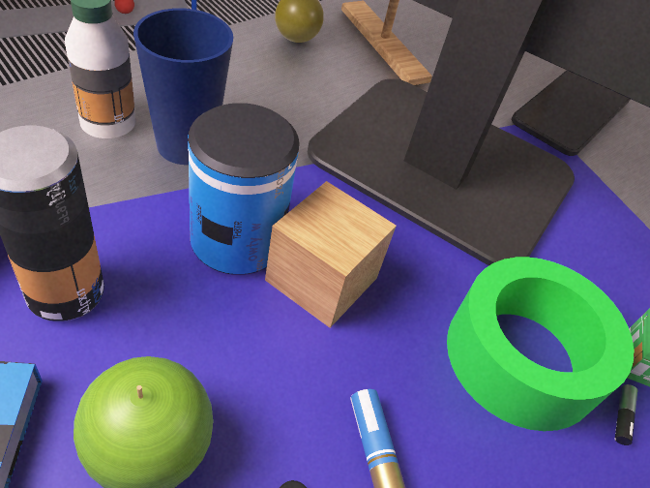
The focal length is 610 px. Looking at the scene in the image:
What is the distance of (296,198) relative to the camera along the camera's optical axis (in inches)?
20.67

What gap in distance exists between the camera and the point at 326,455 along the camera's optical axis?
0.38 m

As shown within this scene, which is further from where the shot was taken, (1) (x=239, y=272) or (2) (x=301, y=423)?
(1) (x=239, y=272)

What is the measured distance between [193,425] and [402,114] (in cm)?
39.4

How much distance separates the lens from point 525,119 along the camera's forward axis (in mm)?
639

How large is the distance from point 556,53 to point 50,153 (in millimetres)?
358

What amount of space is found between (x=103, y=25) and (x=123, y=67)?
38 mm

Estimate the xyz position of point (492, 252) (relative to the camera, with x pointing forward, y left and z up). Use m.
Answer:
(0.506, -0.138, -0.007)

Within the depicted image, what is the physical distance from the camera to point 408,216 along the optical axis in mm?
524

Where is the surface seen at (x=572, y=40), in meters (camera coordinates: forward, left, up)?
(0.445, -0.178, 0.147)

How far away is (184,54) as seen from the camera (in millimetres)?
512

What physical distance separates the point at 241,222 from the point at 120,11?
7.033ft

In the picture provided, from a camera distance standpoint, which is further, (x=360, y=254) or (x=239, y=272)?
(x=239, y=272)

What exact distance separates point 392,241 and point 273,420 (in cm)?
18.8

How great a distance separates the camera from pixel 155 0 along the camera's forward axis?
2.37 metres

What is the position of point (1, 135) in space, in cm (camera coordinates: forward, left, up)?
(33.2, 18.1, 6.1)

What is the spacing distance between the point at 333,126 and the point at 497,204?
0.552 ft

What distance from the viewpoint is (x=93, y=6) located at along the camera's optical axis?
45.6 cm

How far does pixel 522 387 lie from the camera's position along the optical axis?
38.7cm

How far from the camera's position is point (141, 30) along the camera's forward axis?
0.47 meters
